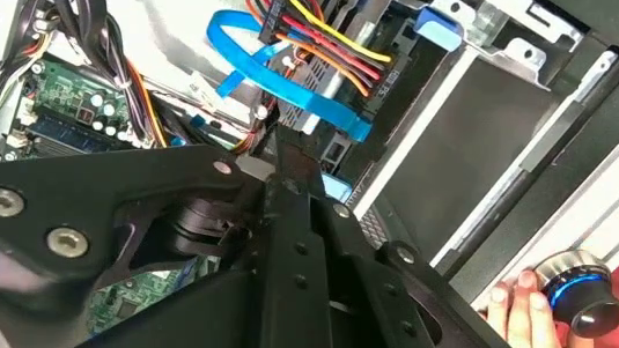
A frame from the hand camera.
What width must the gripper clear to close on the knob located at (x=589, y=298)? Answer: Probably around 2.1 inches.
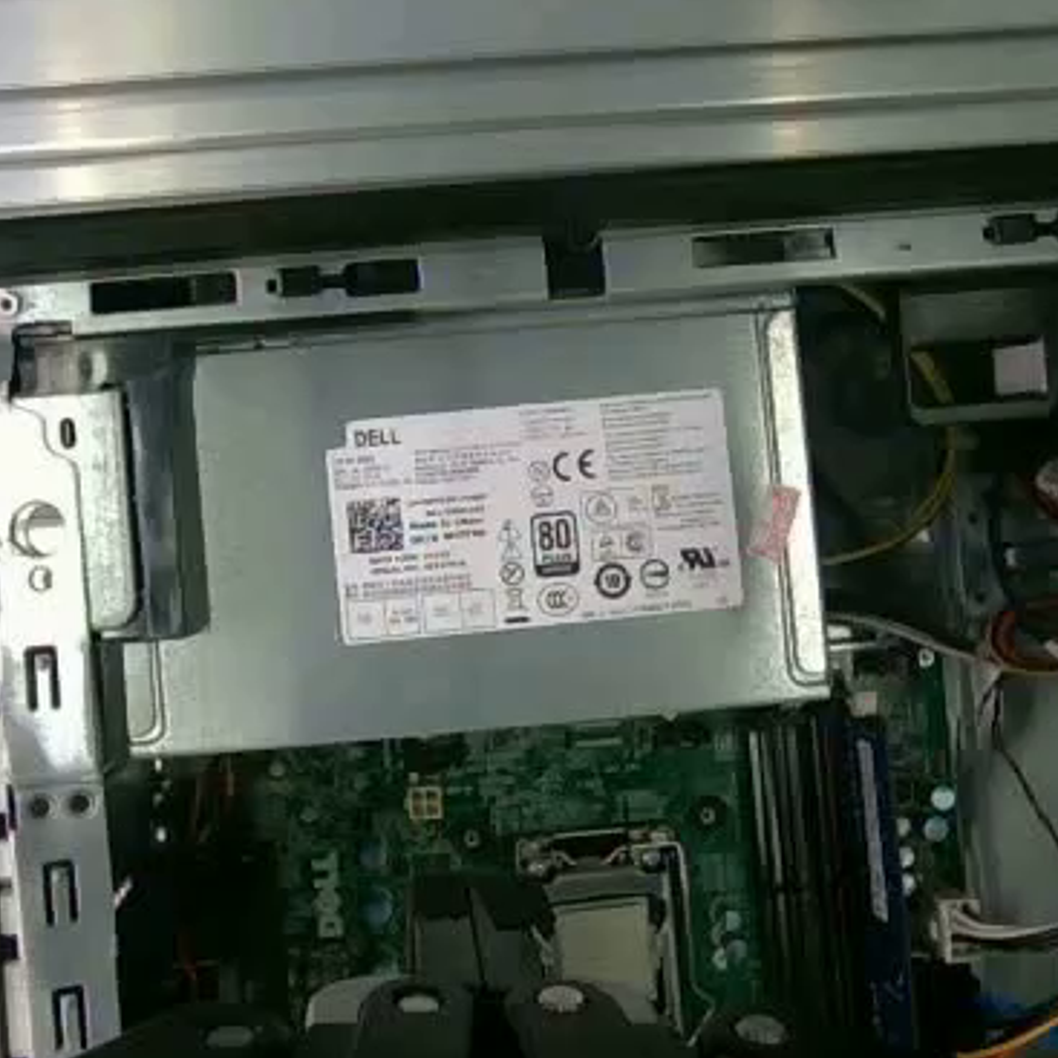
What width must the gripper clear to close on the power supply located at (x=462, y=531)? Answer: Probably around 3.1 inches.
